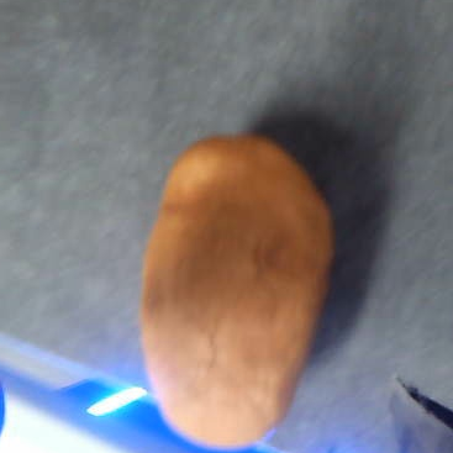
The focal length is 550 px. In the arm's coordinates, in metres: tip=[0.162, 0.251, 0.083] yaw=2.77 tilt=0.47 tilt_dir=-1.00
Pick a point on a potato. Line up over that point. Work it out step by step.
Potato: at (237, 290)
Going straight down, the gripper lands at: (240, 370)
Error right in the picture ≈ -0.001 m
Error up in the picture ≈ 0.023 m
Picture right, in the arm's axes = (cos(yaw), sin(yaw)) = (cos(2.77), sin(2.77)) = (-0.932, 0.363)
Picture up, in the arm's axes = (-sin(yaw), cos(yaw)) = (-0.363, -0.932)
Move = error right * picture right + error up * picture up = -0.001 * (-0.932, 0.363) + 0.023 * (-0.363, -0.932) = (-0.007, -0.022) m
New position = tip + move = (0.162, 0.251) + (-0.007, -0.022) = (0.155, 0.229) m
Length of the move = sqrt((-0.007)^2 + (-0.022)^2) = 0.023 m
Already lined up (within 0.02 m)? 0.023 >= 0.02, so no
